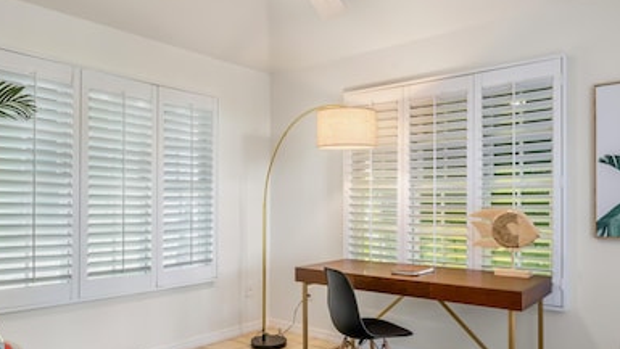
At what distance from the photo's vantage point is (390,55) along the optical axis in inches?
154

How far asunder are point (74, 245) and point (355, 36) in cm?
264

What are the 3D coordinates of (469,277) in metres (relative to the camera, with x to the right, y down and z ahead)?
(1.03, 0.66, 2.94)

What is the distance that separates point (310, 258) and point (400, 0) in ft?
7.59

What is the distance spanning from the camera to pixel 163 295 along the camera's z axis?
393 centimetres

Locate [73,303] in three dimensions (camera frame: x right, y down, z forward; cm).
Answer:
(-165, 91, 339)

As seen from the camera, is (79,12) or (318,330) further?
(318,330)

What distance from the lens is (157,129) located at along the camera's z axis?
12.9ft

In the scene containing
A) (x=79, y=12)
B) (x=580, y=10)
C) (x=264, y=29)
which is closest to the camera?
(x=580, y=10)

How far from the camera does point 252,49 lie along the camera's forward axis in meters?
4.40

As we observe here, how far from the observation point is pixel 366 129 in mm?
3279

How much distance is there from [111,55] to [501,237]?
3105 mm

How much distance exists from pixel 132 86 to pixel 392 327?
8.67 ft

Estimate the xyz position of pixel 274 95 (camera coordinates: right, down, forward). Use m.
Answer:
(-0.34, -0.77, 4.82)

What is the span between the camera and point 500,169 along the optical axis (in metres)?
3.20

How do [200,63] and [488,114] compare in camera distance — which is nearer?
[488,114]

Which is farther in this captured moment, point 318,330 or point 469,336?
point 318,330

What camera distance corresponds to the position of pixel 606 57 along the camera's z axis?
284 centimetres

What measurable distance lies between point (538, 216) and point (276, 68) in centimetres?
284

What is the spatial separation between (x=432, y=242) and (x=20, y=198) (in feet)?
9.32

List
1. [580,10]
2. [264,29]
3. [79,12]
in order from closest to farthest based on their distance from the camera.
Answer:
[580,10] → [79,12] → [264,29]

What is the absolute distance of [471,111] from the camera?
335 cm

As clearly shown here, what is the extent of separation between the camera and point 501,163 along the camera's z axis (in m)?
3.19
